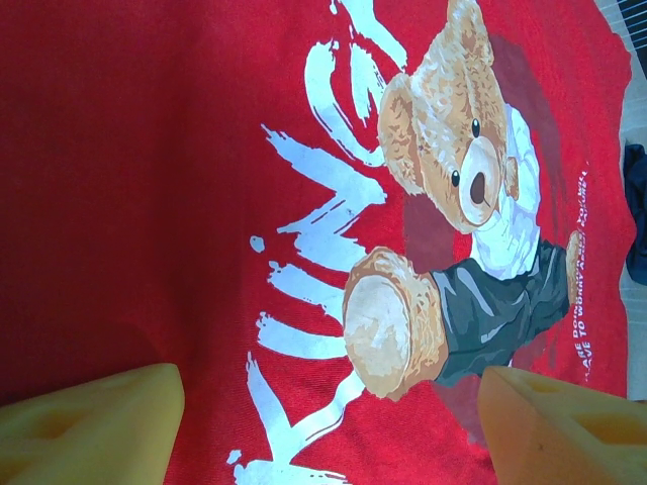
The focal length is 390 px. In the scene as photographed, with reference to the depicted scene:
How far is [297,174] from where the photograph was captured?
12.6 cm

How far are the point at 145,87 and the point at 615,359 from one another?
48.7 centimetres

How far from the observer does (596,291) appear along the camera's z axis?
0.366 m

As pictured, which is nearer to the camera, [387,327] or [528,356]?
[387,327]

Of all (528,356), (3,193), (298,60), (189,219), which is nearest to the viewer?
(3,193)

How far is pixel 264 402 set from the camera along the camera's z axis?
4.52 inches

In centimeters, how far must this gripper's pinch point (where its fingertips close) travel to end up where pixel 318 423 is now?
4.4

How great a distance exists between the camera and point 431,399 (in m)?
0.174

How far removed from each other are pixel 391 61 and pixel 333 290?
9.8 cm

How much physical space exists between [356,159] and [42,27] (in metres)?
0.097

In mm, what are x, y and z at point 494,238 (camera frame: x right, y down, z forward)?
(98, -2, 223)

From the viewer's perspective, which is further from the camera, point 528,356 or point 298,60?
point 528,356

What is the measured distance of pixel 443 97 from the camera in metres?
0.190

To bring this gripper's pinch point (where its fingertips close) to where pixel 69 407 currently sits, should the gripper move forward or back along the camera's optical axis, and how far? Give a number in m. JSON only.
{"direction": "back", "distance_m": 0.022}

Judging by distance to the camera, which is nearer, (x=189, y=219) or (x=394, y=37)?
(x=189, y=219)

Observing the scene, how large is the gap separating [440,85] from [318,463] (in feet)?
0.556

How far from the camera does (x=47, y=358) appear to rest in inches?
3.14

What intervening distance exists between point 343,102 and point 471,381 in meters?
0.151

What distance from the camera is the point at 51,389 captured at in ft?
0.262

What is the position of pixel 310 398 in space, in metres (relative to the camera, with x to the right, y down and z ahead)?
(-0.004, 0.051, 0.127)

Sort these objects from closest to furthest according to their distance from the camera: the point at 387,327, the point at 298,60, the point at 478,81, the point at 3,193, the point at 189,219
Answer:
1. the point at 3,193
2. the point at 189,219
3. the point at 298,60
4. the point at 387,327
5. the point at 478,81

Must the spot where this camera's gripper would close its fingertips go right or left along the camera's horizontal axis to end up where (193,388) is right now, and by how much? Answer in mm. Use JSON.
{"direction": "left", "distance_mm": 35}

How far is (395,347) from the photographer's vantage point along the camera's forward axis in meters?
0.158

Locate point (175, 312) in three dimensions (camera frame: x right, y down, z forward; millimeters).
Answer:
(-37, 18, 98)

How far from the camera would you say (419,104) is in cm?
17.5

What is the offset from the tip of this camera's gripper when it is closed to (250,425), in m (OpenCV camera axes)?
(-0.022, 0.018, 0.018)

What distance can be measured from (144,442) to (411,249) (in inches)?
4.80
